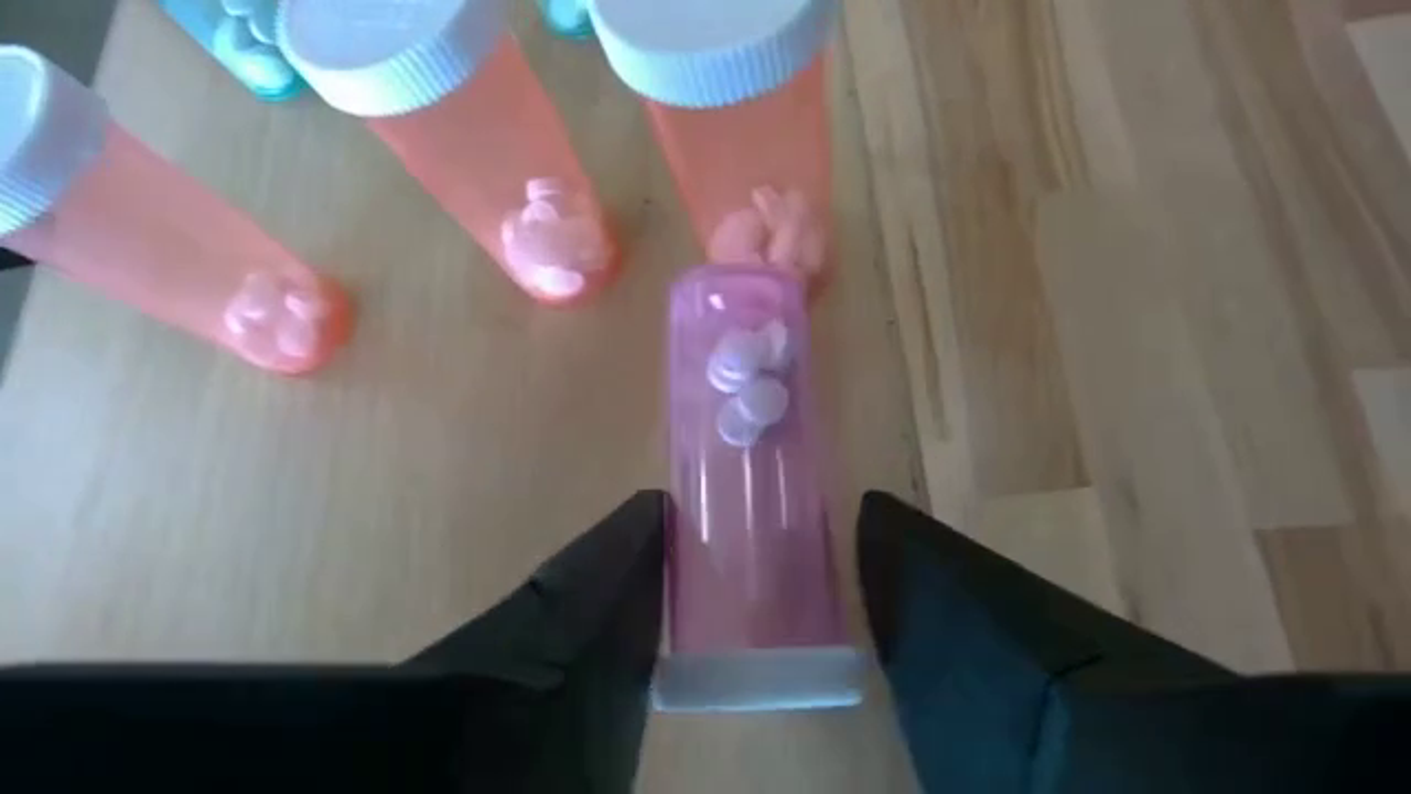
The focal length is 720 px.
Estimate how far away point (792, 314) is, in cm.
10.3
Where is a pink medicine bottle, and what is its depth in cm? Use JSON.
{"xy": [111, 217], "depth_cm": 10.2}
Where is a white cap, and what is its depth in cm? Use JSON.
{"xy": [384, 54], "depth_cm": 7.8}
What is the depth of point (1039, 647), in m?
0.063
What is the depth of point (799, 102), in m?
0.085
